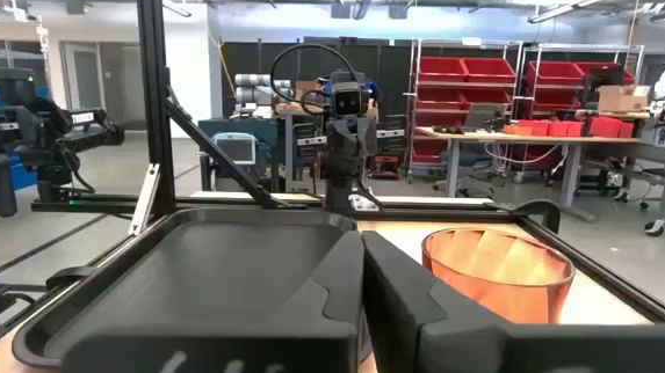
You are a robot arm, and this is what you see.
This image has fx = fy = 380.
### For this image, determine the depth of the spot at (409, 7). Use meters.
4.93 metres

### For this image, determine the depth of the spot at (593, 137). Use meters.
3.03 metres

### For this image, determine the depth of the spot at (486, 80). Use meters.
3.77 metres

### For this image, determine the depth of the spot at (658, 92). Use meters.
2.73 metres

